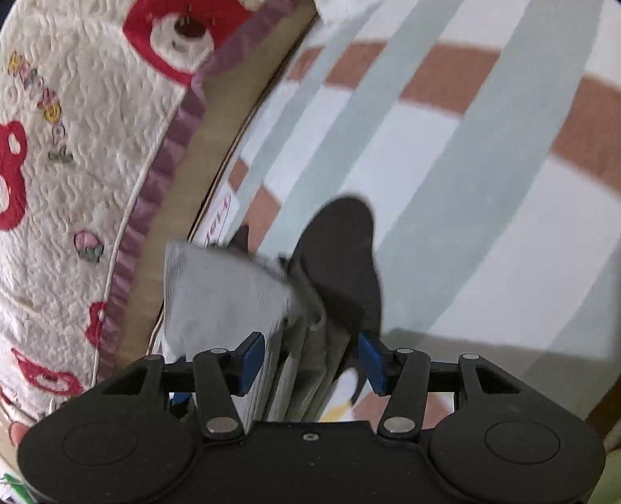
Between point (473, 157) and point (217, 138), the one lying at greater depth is point (217, 138).
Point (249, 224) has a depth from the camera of 34.5cm.
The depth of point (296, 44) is 43.2cm.
